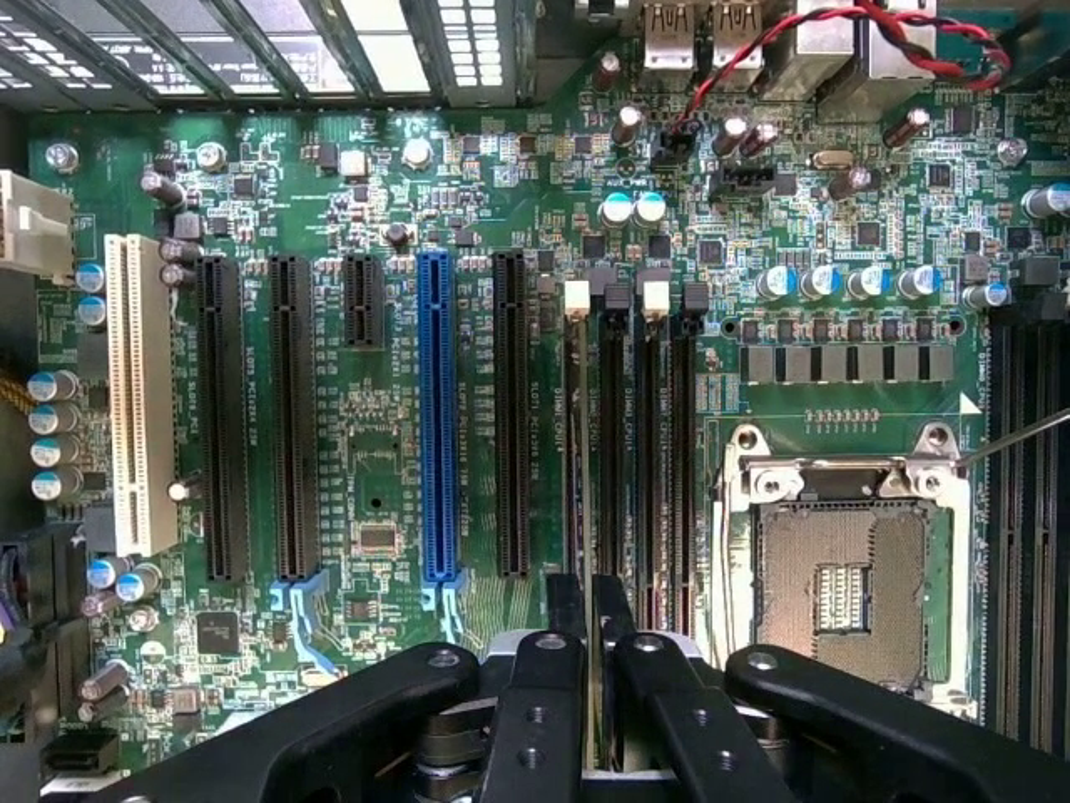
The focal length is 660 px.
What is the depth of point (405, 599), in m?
0.192
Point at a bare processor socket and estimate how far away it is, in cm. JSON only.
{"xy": [845, 586], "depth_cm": 19.1}
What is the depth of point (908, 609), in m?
0.192
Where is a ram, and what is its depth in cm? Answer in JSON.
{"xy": [584, 454], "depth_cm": 18.2}
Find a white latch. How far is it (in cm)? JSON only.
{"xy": [577, 300], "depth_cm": 17.1}
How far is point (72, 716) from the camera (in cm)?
19.0
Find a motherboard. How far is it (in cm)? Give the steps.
Location: (377, 435)
Edges: (33, 426), (991, 368)
Apparent size = √((991 - 33)² + (426 - 368)²) = 960 px
Actual size ≈ 27.3 cm
Distance from the camera = focal length · actual size / apparent size = 660 · 27.3 / 960 = 18.8 cm
